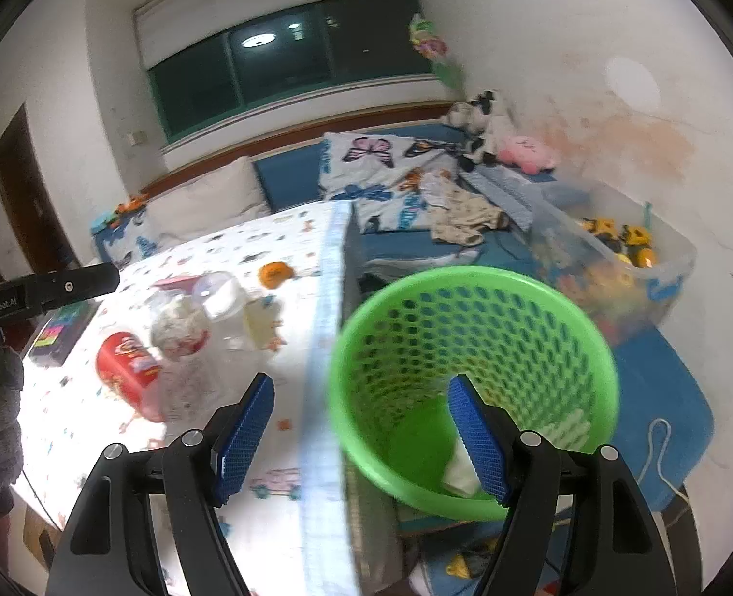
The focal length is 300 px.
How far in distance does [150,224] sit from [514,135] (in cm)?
169.9

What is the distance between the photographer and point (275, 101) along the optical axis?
1.65m

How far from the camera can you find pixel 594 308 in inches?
20.22

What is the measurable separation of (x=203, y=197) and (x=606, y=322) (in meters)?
1.49

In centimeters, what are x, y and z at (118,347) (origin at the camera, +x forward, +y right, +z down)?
(24.0, -27.3, 5.4)

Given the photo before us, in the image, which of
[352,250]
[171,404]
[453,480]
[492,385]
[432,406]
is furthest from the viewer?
[352,250]

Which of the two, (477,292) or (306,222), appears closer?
(477,292)

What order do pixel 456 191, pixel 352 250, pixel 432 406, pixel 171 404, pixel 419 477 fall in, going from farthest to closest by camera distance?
pixel 456 191, pixel 352 250, pixel 432 406, pixel 419 477, pixel 171 404

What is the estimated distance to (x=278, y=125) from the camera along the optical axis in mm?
1695

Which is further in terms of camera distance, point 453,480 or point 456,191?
point 456,191

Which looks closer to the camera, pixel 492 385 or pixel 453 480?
pixel 453 480

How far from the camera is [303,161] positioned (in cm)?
122.5

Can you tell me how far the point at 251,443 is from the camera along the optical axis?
86 mm

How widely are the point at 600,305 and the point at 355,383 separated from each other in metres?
0.56

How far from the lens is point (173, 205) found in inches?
44.45

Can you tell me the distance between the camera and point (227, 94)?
160.8 cm

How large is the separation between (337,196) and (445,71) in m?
0.97

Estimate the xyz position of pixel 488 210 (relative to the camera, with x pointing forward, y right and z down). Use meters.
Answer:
(0.977, 0.438, -0.314)

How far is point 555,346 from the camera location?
28.7 centimetres

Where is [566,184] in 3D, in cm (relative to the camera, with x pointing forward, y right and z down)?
(68.5, 58.7, -33.4)

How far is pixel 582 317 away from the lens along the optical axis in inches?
9.90

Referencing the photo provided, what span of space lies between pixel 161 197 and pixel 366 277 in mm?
1108

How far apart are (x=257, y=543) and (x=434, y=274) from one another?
1.045 ft
